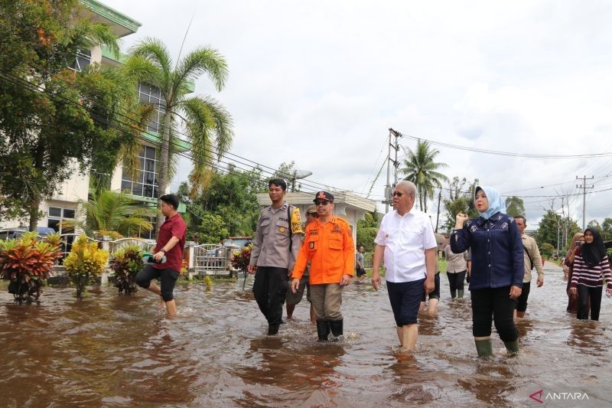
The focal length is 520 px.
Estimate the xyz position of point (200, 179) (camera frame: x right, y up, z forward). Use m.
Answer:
(-3.77, 0.87, 18.61)

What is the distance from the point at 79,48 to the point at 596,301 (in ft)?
48.8

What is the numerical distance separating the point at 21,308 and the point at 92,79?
8.86m

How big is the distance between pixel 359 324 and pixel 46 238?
19.4 feet

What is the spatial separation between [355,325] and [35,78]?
11096 mm

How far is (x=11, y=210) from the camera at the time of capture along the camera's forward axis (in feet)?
47.7

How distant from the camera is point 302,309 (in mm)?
9789

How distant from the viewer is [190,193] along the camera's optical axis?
1902cm

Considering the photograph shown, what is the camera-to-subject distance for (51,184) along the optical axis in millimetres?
16312

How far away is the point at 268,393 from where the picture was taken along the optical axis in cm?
400

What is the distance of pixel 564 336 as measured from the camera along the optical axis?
23.9 ft

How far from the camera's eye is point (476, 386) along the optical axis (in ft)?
14.0

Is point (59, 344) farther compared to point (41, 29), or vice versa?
point (41, 29)

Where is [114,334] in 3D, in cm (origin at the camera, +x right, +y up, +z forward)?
(-230, -156, 629)

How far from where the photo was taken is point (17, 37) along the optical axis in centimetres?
1320

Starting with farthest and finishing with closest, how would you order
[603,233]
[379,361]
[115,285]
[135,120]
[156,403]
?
[603,233] > [135,120] > [115,285] > [379,361] > [156,403]

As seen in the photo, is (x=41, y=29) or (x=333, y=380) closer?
(x=333, y=380)

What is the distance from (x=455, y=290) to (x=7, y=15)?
516 inches

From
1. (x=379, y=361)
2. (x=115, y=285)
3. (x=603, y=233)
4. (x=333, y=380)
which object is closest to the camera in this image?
(x=333, y=380)

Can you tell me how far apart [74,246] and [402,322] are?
6.89 m

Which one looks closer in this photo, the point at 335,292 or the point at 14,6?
the point at 335,292

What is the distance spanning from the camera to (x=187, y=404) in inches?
144

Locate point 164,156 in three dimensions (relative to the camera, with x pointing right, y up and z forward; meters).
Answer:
(-5.10, 1.71, 18.83)
